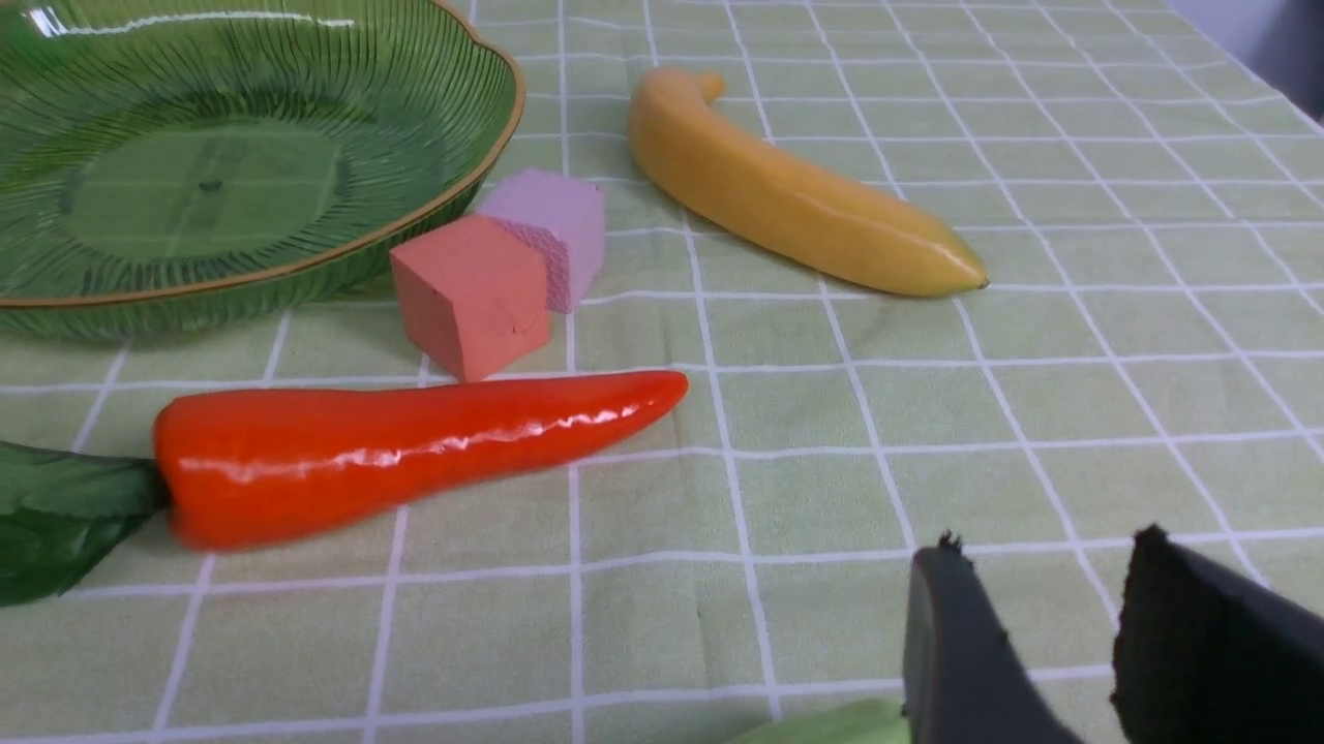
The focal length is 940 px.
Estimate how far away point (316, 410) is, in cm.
24.7
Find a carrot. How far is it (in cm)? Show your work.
Position in the image: (287, 463)
Opposite edges: (163, 477), (643, 429)
Size in the image = √((643 − 163)² + (477 − 429)²) = 482 px
Real size ≈ 12.5 cm
Distance from the camera = focal length × real size / size in the image = 940 × 12.5 / 482 = 24.4 cm
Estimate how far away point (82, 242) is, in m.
0.35
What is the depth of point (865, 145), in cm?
41.5
